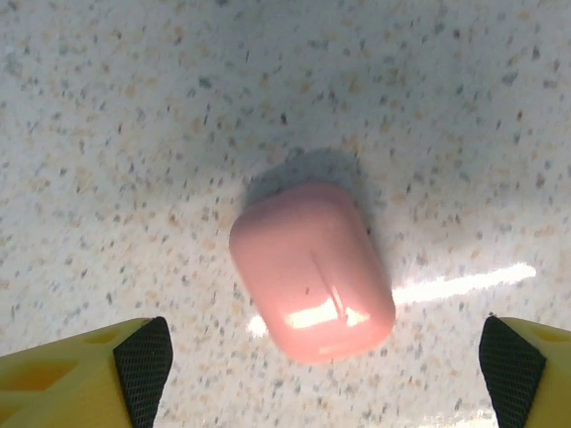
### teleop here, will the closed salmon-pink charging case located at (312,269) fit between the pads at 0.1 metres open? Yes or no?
yes

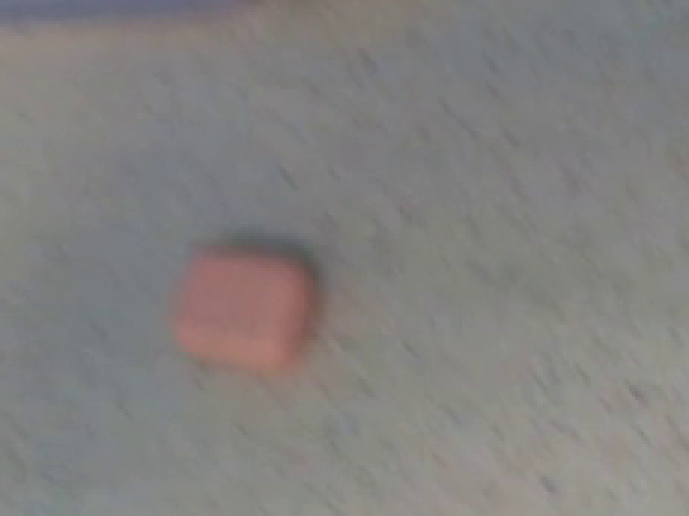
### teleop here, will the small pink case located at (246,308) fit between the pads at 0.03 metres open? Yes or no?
no

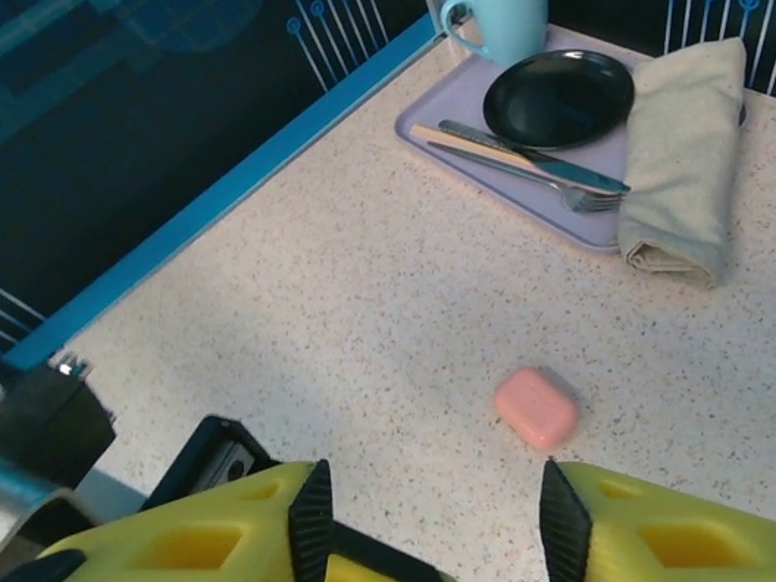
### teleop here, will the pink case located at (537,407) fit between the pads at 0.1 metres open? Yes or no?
yes

